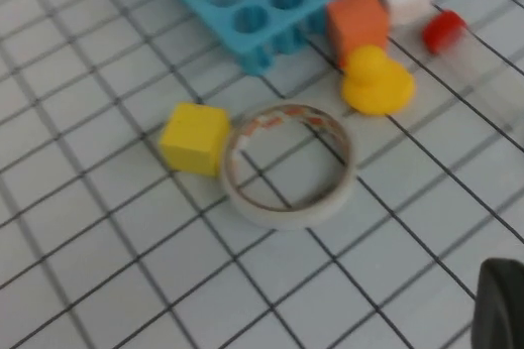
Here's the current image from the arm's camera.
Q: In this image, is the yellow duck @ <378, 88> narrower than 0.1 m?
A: Yep
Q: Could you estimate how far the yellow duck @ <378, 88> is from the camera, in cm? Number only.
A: 41.0
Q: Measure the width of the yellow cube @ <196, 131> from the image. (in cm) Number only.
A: 3.9
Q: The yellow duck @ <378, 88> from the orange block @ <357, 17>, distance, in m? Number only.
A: 0.056
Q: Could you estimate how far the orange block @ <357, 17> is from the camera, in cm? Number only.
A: 42.8
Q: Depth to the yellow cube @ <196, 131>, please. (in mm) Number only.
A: 392
